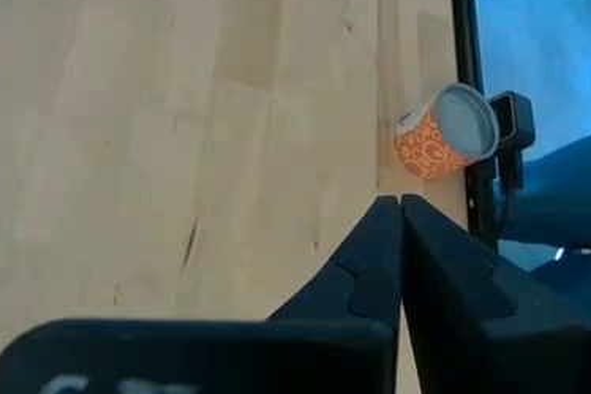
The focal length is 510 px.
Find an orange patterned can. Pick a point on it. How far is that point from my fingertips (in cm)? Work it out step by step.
Where the fingertips would meet: at (393, 217), depth ≈ 11.0 cm
Orange patterned can: at (447, 130), depth ≈ 40.1 cm
Forward = object depth - fingertip depth = 40.1 - 11.0 = 29.1 cm
Right of the fingertips ≈ 7.0 cm
Down from the fingertips ≈ -1.7 cm
Straight-line distance = √(forward² + right² + down²) = √(29.1² + 7.0² + (-1.7)²) = 30.0 cm
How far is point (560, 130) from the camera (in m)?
2.003
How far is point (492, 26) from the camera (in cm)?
201.0
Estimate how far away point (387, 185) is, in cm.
42.1
